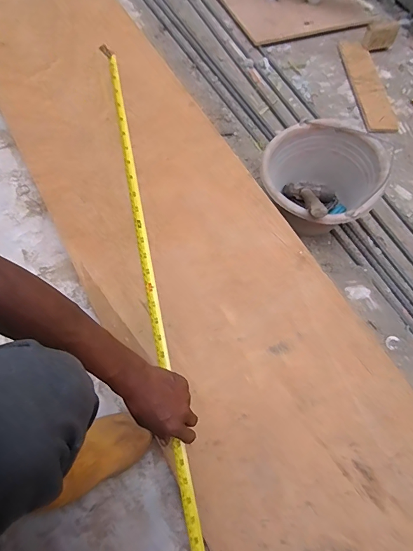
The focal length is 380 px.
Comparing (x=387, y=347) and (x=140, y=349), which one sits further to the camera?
(x=387, y=347)

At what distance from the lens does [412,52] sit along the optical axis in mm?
1391

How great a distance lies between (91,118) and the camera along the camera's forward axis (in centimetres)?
93.8

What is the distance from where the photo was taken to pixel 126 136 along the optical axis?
25.06 inches

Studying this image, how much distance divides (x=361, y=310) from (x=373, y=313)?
2.8 centimetres

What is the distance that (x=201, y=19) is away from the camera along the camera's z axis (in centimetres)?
138.2

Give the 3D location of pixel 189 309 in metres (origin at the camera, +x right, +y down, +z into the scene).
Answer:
(-0.031, 0.066, 0.706)

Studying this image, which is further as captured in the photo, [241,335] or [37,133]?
[37,133]

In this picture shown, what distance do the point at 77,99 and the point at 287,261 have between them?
0.667 m

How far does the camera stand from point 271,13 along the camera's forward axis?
1.395 metres

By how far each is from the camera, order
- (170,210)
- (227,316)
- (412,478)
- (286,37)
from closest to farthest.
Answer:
(412,478) < (227,316) < (170,210) < (286,37)

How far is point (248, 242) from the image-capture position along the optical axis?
75.0 cm

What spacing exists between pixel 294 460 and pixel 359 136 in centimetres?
68.7

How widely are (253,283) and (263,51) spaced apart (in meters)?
0.955

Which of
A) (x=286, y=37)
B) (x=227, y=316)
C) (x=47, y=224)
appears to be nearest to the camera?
(x=227, y=316)

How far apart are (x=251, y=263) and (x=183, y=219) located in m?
0.173

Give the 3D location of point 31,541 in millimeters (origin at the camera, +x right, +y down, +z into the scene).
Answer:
(-289, 440, 589)

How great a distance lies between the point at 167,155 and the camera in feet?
2.877

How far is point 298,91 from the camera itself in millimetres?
1233

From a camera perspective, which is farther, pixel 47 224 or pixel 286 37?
pixel 286 37

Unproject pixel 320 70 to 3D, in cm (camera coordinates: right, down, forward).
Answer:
(36.6, -64.8, 130.0)

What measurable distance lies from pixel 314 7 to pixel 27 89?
1019 mm

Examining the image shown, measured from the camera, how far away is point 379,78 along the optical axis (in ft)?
4.213
